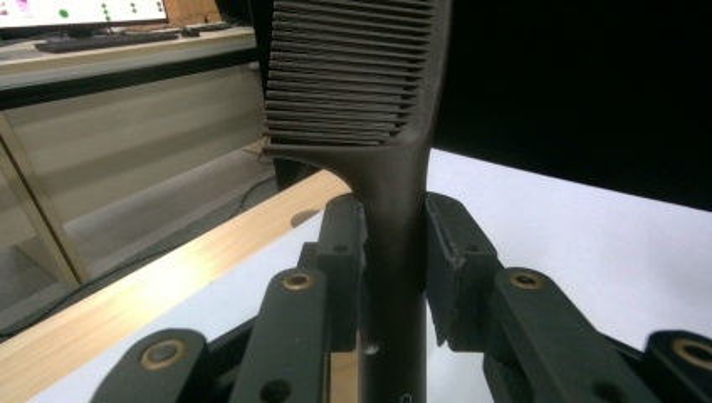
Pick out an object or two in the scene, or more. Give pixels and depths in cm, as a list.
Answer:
- teeth (345,76): 8.8 cm

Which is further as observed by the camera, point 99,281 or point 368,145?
point 99,281

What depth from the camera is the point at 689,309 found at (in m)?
0.299

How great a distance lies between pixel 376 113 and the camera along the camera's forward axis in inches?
3.47

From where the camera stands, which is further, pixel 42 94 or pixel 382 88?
pixel 42 94

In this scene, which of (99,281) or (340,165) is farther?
(99,281)

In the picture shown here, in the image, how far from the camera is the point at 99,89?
0.833 m

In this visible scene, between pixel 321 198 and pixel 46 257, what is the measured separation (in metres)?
1.289

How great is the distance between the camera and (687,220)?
40.9 cm

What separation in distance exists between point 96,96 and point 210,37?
0.470m

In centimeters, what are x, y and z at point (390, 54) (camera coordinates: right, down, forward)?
(0.8, -3.6, 8.8)

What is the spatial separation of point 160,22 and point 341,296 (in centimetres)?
179.4

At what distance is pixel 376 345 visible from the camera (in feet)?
0.286

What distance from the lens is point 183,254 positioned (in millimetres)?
402

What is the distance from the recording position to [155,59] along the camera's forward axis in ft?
3.194

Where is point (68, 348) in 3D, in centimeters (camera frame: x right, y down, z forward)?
(-23.8, 12.1, 29.8)

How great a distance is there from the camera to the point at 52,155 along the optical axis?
1.110 m

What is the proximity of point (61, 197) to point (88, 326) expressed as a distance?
110.8 centimetres
